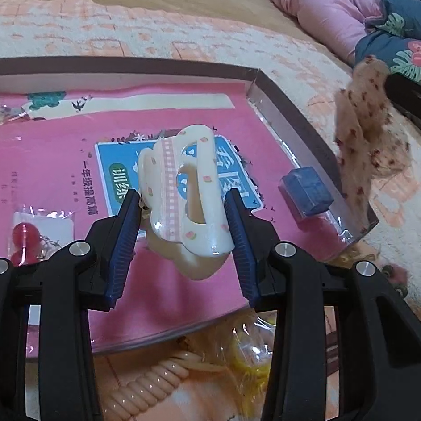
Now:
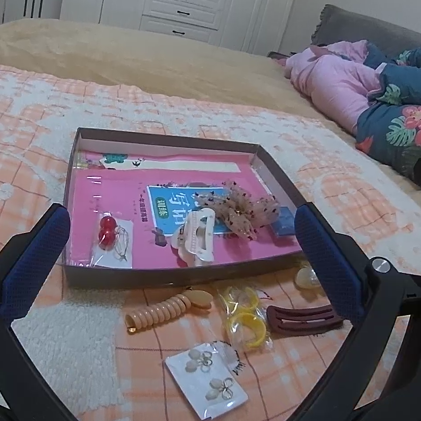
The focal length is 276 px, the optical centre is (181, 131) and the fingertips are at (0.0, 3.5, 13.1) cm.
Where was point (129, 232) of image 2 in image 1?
[65, 242]
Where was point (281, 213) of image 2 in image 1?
[306, 177]
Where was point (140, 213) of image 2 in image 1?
[85, 198]
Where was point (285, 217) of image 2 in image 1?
[313, 185]
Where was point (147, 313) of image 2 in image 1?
[118, 409]
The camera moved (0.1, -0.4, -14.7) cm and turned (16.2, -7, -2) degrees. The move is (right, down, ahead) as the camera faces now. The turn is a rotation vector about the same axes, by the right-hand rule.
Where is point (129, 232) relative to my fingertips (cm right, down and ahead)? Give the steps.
Match in image 1: (65, 242)
Lens distortion: significant, but it mostly cancels in the depth
Corrected for the turn = (65, 242) rotated by (-16.2, 7, 2) degrees = (82, 334)
Disparity in y = 334 - 232 = 102 px
Pixels from centre = 334 - 131 = 203 px
Depth = (focal length × move down - pixels from centre × move ahead) / disparity = (276 × (-0.4) - 203 × (-14.7)) / 102 = (-110.4 - (-2984.1)) / 102 = 2873.7 / 102 = 28.2 cm
Right of the camera ≈ -5.6 cm
Down from the camera ≈ 11.0 cm
Offset = (right, down, depth) - fingertips = (-5.6, 11.0, 28.2) - (0.0, 3.5, 13.1) = (-5.6, 7.5, 15.1) cm
Is that point where the fingertips would close? no
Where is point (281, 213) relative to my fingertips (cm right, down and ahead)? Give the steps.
Match in image 1: (306, 177)
Lens distortion: significant, but it mostly cancels in the depth
Corrected for the turn = (306, 177) rotated by (-16.2, 7, 2) degrees = (361, 276)
Disparity in x = 361 - 281 = 80 px
Pixels from centre = 361 - 181 = 180 px
Depth = (focal length × move right - pixels from centre × move ahead) / disparity = (276 × 0.1 - 180 × (-14.7)) / 80 = (27.6 - (-2646)) / 80 = 2673.6 / 80 = 33.4 cm
Right of the camera ≈ 13.2 cm
Down from the camera ≈ 10.8 cm
Offset = (right, down, depth) - fingertips = (13.2, 10.8, 33.4) - (0.0, 3.5, 13.1) = (13.2, 7.3, 20.3) cm
Is that point where the fingertips would close? no
